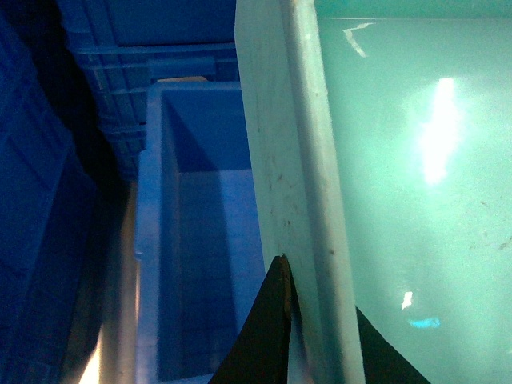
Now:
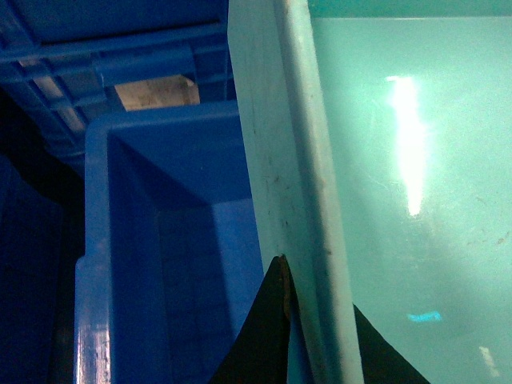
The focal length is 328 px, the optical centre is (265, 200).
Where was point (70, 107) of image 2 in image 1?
[125, 93]
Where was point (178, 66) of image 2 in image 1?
[206, 68]
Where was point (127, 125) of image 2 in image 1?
[173, 90]
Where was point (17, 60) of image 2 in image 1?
[101, 53]
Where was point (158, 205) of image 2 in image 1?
[181, 163]
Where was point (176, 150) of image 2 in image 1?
[201, 114]
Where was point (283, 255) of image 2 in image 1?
on the gripper
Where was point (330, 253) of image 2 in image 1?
on the gripper
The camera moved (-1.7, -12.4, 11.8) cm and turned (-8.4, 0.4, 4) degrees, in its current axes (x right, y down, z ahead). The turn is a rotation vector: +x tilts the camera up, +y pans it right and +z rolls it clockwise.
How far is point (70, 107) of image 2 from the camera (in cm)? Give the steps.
Match in image 1: (125, 93)
Lens distortion: small
Corrected for the turn = (125, 93) rotated by (8.4, -0.4, -4) degrees = (105, 47)
Parallax in y = 47 − 107 = -60 px
Pixels from centre = 47 − 200 = -153 px
Depth = (focal length × move down − pixels from centre × move ahead) ÷ parallax = (328 × (-12.4) − (-153) × 11.8) ÷ (-60) = (-4067.2 − (-1805.4)) ÷ (-60) = -2261.8 ÷ (-60) = 37.7 cm
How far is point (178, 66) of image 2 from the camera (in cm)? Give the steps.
Match in image 1: (206, 68)
Lens distortion: small
Corrected for the turn = (206, 68) rotated by (8.4, -0.4, -4) degrees = (188, 13)
Parallax in y = 13 − 66 = -53 px
Pixels from centre = 13 − 200 = -187 px
Depth = (focal length × move down − pixels from centre × move ahead) ÷ parallax = (328 × (-12.4) − (-187) × 11.8) ÷ (-53) = (-4067.2 − (-2206.6)) ÷ (-53) = -1860.6 ÷ (-53) = 35.1 cm
